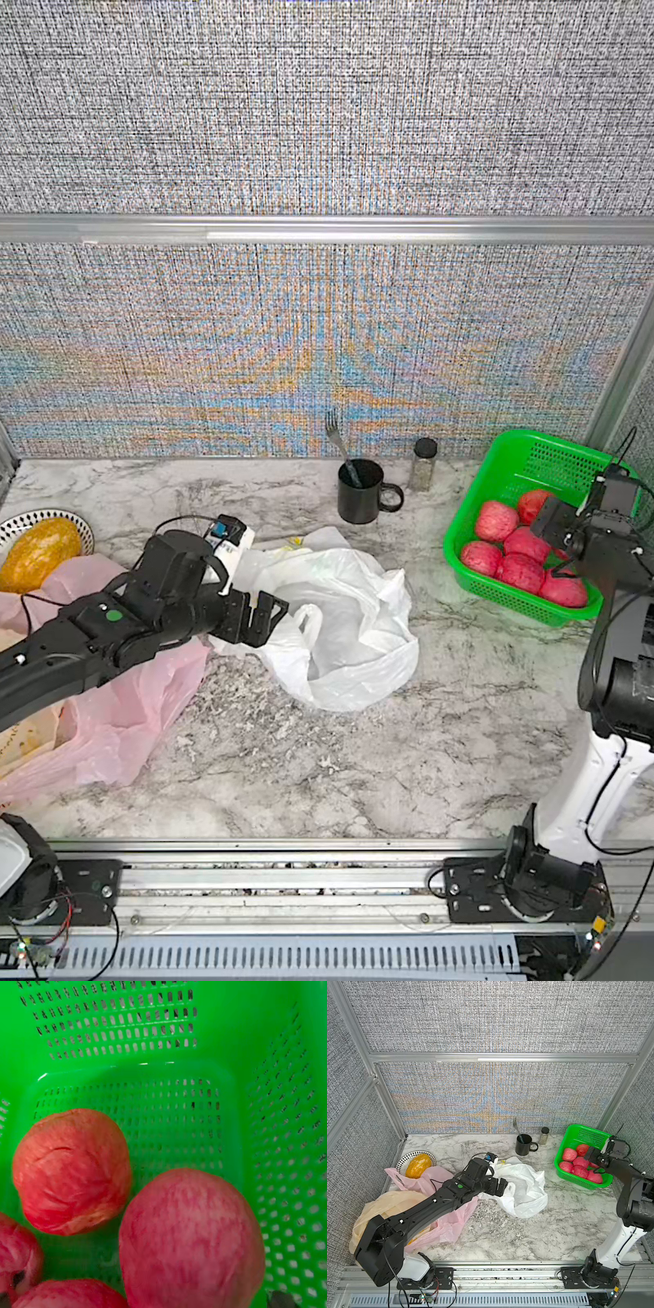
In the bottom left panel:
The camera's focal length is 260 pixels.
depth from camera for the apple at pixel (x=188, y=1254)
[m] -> 0.114
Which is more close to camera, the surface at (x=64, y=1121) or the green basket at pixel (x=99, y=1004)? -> surface at (x=64, y=1121)
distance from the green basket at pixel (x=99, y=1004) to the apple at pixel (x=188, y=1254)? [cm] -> 17.8
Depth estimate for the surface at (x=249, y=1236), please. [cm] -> 12.3
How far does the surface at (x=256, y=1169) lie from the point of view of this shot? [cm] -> 18.2
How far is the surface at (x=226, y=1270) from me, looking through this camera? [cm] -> 11.3
